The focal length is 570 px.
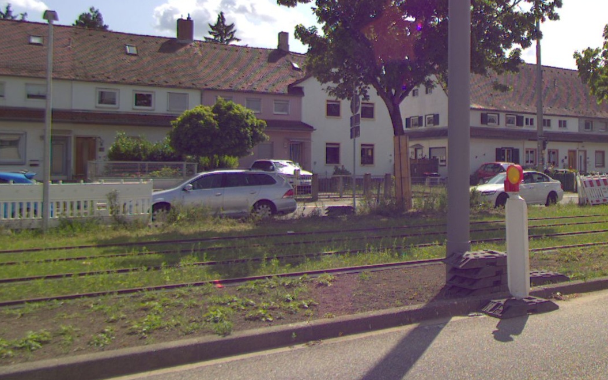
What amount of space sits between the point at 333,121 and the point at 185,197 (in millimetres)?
22209

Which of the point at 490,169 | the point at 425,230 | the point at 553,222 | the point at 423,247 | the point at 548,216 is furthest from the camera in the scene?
the point at 490,169

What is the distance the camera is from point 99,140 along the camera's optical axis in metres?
31.1

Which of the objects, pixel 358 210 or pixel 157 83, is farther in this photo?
pixel 157 83

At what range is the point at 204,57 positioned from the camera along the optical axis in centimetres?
3545

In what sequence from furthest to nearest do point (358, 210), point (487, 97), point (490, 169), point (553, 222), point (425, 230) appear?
point (487, 97) > point (490, 169) > point (358, 210) > point (553, 222) > point (425, 230)

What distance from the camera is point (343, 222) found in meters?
14.4

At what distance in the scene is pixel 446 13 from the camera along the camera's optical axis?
6600 millimetres

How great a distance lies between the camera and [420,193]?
1880 centimetres

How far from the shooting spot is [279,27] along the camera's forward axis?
129 feet

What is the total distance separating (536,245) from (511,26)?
9631mm

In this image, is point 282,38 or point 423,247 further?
point 282,38

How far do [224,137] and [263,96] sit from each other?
37.2 ft

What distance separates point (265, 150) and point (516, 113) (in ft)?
67.9

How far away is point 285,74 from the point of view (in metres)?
36.4

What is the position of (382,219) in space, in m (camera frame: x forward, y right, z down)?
(14.32, 2.00, 0.73)

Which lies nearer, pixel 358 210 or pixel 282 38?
pixel 358 210

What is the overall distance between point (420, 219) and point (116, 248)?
24.3ft

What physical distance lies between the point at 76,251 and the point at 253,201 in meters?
5.75

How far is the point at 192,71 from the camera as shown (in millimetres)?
33738

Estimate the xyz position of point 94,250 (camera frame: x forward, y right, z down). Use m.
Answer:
(10.26, -3.45, 0.96)

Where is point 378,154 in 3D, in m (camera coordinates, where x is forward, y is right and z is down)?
(37.63, 5.01, -2.28)

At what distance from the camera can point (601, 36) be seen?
73.8ft
